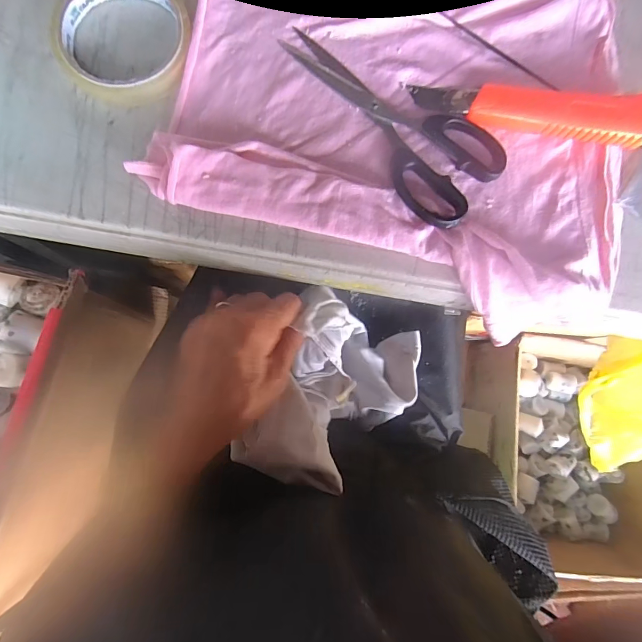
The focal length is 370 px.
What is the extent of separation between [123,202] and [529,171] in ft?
0.911

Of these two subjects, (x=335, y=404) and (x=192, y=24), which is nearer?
(x=192, y=24)

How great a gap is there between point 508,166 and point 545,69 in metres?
0.081

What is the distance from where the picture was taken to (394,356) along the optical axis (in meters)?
0.380

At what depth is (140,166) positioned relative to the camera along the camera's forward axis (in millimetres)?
231

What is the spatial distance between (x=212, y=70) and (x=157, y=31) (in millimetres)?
54

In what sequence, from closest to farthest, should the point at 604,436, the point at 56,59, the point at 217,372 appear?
the point at 217,372 → the point at 56,59 → the point at 604,436

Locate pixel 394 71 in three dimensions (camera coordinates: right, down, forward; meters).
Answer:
(0.052, -0.176, 0.260)

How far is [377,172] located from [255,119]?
0.090 metres

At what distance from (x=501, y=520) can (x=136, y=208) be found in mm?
407

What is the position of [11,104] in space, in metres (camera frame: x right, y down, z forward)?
(-0.202, -0.142, 0.242)

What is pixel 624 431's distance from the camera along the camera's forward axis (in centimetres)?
34.9

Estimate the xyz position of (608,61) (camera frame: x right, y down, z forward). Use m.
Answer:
(0.214, -0.194, 0.276)

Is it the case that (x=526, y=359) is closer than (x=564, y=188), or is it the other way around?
(x=564, y=188)

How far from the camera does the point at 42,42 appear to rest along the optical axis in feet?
0.819

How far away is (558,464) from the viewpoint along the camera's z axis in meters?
0.662

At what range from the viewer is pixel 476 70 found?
26.4 cm

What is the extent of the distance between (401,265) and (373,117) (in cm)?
10.3

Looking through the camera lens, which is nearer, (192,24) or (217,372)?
(217,372)

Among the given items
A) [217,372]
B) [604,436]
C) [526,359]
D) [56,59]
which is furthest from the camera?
[526,359]

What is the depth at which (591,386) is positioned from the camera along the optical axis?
0.346m

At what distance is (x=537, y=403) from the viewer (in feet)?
2.342

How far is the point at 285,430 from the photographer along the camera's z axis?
282mm
